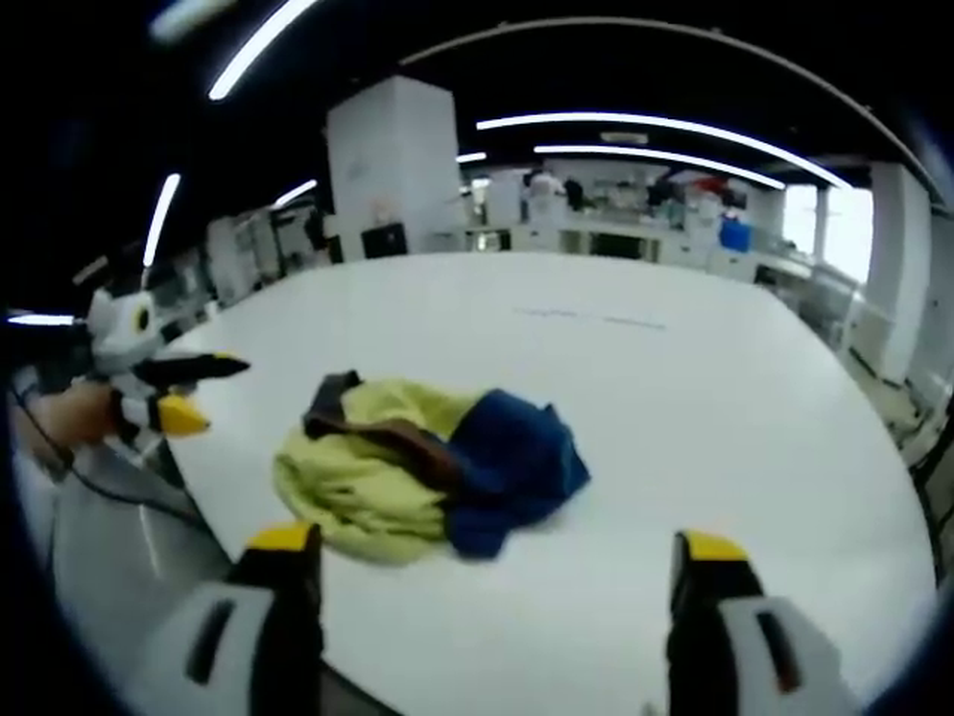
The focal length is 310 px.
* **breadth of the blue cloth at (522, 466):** 10 centimeters
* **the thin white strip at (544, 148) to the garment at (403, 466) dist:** 639 centimeters
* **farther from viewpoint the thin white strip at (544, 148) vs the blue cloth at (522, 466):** the thin white strip
